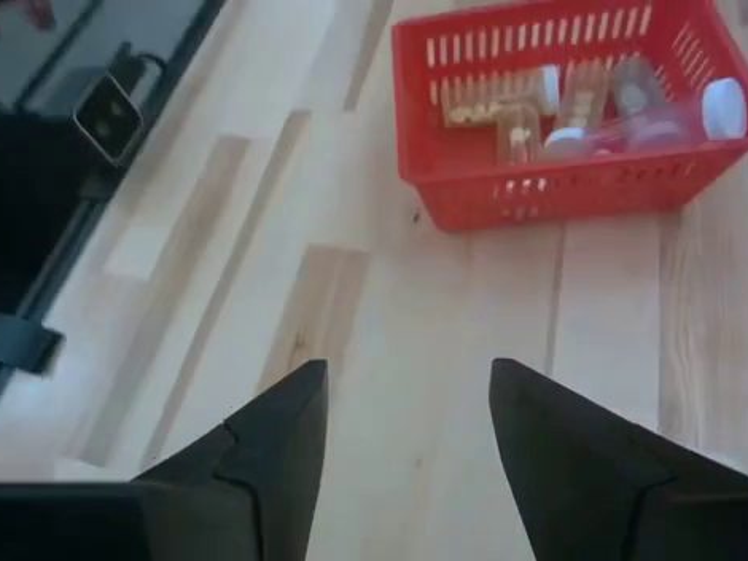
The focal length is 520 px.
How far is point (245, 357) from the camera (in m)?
0.273
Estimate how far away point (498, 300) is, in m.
0.258
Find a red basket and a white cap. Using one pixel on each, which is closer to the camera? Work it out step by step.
Red basket: at (457, 47), depth ~ 28.7 cm
White cap: at (726, 109), depth ~ 21.4 cm
Compare the depths: 21.4 < 28.7
Closer to the camera: white cap
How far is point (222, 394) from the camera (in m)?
0.266
